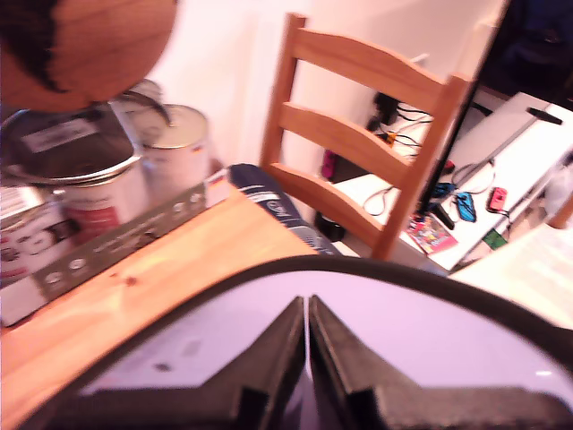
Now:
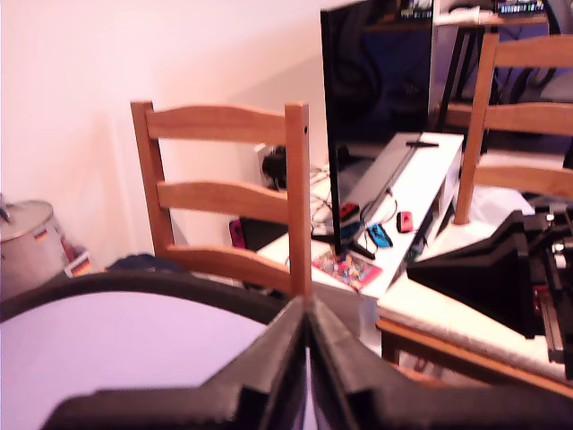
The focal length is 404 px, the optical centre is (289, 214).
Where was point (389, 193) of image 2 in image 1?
[490, 161]
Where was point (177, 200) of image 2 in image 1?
[297, 125]
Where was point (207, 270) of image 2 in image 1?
[301, 197]
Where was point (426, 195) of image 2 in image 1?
[528, 177]
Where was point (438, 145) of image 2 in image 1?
[561, 123]
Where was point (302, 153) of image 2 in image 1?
[445, 130]
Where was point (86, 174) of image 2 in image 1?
[223, 75]
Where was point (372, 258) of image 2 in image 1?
[451, 227]
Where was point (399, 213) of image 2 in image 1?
[494, 189]
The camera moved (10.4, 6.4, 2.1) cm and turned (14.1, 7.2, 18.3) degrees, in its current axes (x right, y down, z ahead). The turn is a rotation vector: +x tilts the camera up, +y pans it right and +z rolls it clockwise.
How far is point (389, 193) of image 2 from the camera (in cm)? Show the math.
Same point in image 1: (490, 161)
Lens distortion: small
Corrected for the turn = (490, 161) rotated by (-14.1, -7.2, -18.3) degrees = (418, 211)
Disparity in x = 418 − 389 = 29 px
Pixels from centre = 418 − 289 = 129 px
Depth = (focal length × move right − pixels from centre × move ahead) / disparity = (404 × 10.4 − 129 × 2.1) / 29 = (4201.6 − 270.9) / 29 = 3930.7 / 29 = 135.5 cm
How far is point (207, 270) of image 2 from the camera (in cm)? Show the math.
Same point in image 1: (301, 197)
Lens distortion: small
Corrected for the turn = (301, 197) rotated by (-14.1, -7.2, -18.3) degrees = (260, 301)
Disparity in x = 260 − 207 = 53 px
Pixels from centre = 260 − 289 = -29 px
Depth = (focal length × move right − pixels from centre × move ahead) / disparity = (404 × 10.4 − (-29) × 2.1) / 53 = (4201.6 − (-60.9)) / 53 = 4262.5 / 53 = 80.4 cm
